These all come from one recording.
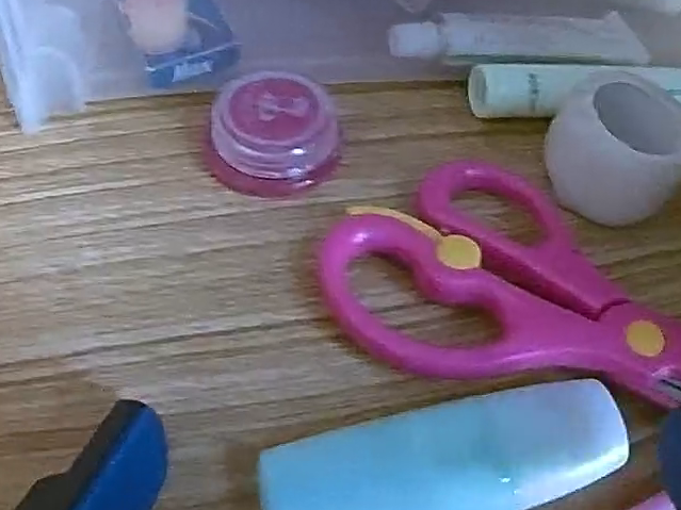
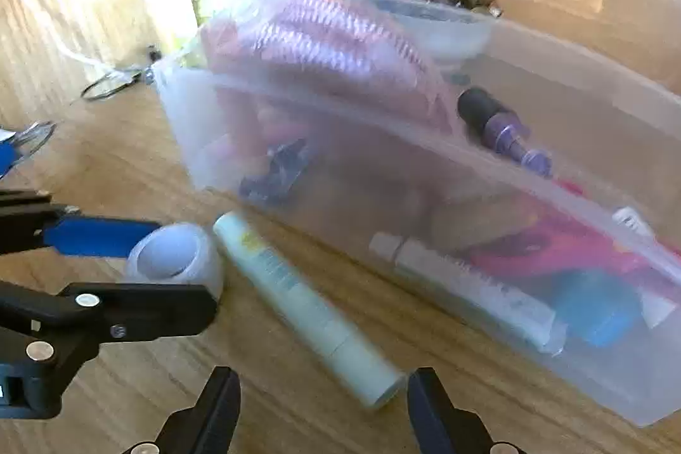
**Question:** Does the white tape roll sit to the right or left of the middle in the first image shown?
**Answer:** Right

